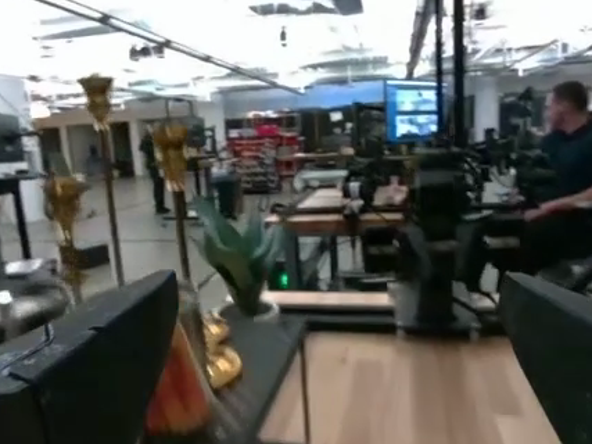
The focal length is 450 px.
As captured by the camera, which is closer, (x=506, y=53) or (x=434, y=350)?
(x=434, y=350)

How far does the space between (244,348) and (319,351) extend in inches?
11.96

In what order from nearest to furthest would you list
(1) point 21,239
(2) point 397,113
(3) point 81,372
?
(3) point 81,372 → (2) point 397,113 → (1) point 21,239

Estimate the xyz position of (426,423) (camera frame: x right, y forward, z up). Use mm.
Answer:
(141, 481, -218)

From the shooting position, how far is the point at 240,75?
4.92 meters

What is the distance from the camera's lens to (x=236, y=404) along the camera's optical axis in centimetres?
30.1

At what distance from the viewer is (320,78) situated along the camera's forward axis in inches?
194.06

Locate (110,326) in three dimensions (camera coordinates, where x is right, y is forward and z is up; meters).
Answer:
(-0.032, 0.077, -0.018)

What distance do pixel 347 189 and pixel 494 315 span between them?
1.15 m

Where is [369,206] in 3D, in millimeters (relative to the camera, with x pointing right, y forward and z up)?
(295, 1802, 64)

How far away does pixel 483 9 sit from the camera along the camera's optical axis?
425.1 centimetres

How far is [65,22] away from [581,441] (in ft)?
17.74

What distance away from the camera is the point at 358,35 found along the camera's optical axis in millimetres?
4623

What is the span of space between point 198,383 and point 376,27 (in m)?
4.84

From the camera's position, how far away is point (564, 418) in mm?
85

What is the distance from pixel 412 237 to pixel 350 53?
15.051 feet

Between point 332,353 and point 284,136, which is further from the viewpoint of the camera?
point 284,136

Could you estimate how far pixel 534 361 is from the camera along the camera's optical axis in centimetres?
9.3

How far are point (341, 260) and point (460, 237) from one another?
2.65m

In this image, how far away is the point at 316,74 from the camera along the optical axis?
4887 mm

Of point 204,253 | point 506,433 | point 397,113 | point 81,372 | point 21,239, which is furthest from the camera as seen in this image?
point 21,239

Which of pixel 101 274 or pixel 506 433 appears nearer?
pixel 506 433

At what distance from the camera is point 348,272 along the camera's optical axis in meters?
2.90
